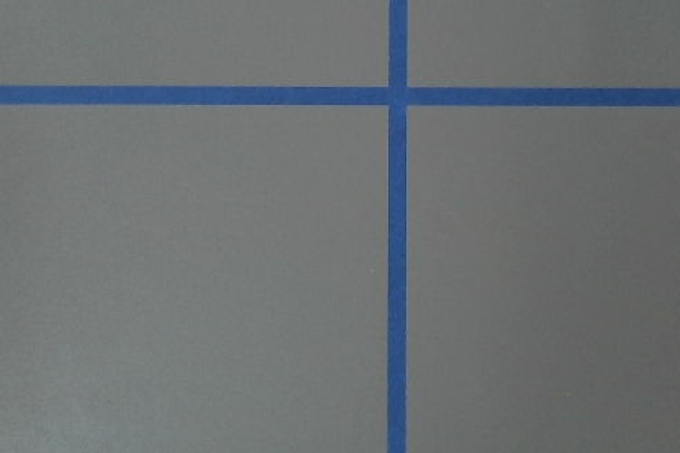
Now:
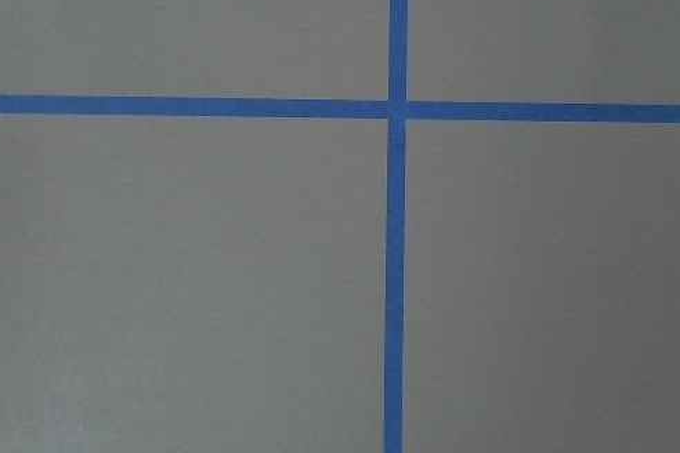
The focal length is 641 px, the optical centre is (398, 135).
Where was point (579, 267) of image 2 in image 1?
[583, 252]
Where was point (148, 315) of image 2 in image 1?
[149, 306]
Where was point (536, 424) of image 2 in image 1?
[541, 411]
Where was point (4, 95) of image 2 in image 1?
[1, 86]
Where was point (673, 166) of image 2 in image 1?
[676, 150]
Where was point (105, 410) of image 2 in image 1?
[107, 402]
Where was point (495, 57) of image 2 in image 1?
[496, 42]
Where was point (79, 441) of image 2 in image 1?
[81, 433]
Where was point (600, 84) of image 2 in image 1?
[602, 68]
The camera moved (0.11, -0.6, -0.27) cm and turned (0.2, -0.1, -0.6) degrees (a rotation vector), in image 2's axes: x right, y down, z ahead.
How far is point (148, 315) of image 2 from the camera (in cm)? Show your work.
Match in image 1: (149, 306)
Lens distortion: small
Corrected for the turn = (149, 306) rotated by (-0.2, 0.1, 0.6) degrees = (148, 306)
Shift in y = 306 − 315 = -9 px, too small to triangulate
Depth ≈ 34.7 cm
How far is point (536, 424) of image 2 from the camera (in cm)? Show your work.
Match in image 1: (541, 411)
Lens distortion: small
Corrected for the turn = (541, 411) rotated by (-0.2, 0.1, 0.6) degrees = (539, 415)
Shift in y = 415 − 424 = -9 px, too small to triangulate
Depth ≈ 35.1 cm
